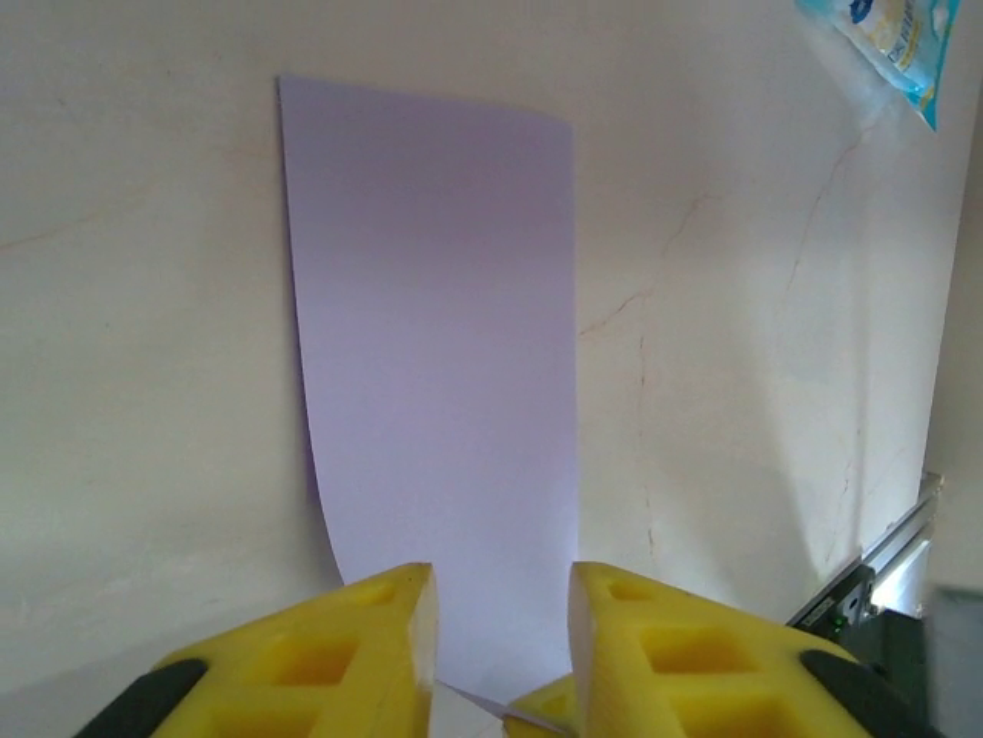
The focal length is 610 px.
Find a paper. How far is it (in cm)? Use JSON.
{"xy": [432, 206], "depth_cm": 16.7}
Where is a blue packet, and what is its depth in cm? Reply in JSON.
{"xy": [902, 34], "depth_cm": 32.0}
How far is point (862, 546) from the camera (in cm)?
47.7
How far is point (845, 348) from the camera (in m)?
0.384
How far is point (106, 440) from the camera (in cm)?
12.5
